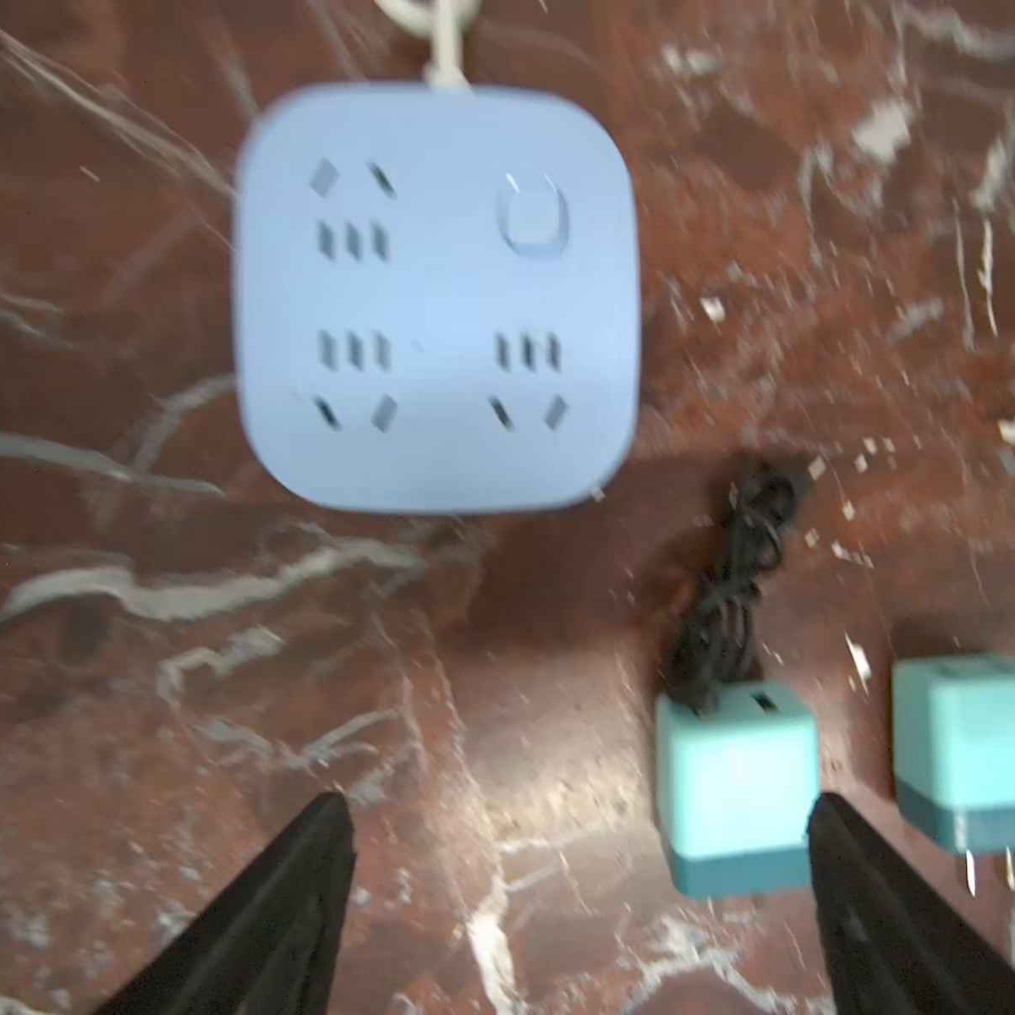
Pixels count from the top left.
- A person stands across from the camera looking straight at it. To that person, is the blue socket block at (979, 710) on the left or right side of the teal plug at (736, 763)? Return JSON.
- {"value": "left"}
- To separate the blue socket block at (979, 710) from the teal plug by inserting the gripper between them, on which side of the blue socket block at (979, 710) does it enter in the image, right or left? Return JSON.
- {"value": "left"}
